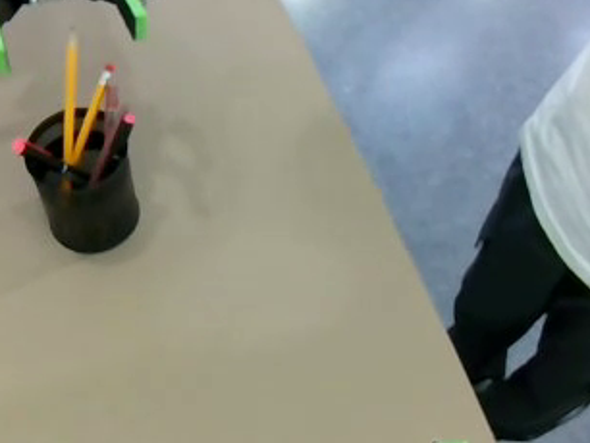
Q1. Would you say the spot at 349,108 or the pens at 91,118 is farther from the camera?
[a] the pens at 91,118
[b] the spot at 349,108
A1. b

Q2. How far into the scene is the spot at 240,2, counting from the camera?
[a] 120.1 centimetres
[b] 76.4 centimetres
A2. b

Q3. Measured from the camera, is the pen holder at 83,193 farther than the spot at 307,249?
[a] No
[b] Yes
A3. a

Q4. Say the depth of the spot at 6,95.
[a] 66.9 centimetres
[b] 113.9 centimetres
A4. a

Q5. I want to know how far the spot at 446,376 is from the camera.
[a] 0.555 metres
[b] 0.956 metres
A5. a

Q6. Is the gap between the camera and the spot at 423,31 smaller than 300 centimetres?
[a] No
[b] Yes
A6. b

